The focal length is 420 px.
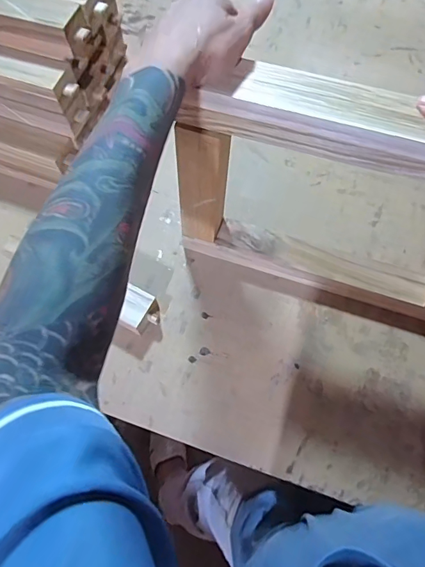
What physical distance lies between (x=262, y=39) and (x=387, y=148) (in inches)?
22.17

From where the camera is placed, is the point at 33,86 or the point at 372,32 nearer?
the point at 33,86

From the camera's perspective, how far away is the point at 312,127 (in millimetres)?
320

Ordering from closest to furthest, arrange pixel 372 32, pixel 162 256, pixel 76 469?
pixel 76 469 < pixel 162 256 < pixel 372 32

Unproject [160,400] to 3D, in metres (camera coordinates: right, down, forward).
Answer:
(-0.064, 0.141, 0.549)

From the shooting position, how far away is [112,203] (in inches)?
9.76

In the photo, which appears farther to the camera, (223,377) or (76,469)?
(223,377)

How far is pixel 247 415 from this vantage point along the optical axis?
54.3 cm

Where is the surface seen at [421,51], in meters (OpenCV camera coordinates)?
(0.402, -0.446, 0.756)

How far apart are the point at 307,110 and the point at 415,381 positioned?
40.3 cm

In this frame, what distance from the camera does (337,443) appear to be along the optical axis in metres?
0.54

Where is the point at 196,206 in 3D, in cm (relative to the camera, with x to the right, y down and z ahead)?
(-1.9, -9.3, 49.1)

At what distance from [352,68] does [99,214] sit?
0.69 m

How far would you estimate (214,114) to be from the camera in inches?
13.39

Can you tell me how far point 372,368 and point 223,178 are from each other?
32.3 cm

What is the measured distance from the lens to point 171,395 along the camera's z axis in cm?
55.1

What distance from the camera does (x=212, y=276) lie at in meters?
0.60

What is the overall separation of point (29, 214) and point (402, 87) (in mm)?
688

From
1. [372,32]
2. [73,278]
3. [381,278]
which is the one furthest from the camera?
[372,32]

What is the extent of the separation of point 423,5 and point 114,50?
66.3 cm

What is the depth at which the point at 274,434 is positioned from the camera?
538 mm

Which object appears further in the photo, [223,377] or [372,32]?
[372,32]

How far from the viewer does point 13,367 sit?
212 millimetres
